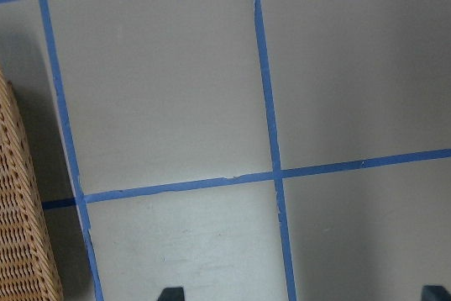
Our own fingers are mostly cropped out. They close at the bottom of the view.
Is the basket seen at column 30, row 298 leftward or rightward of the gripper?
left
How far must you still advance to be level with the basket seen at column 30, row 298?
28.1 cm
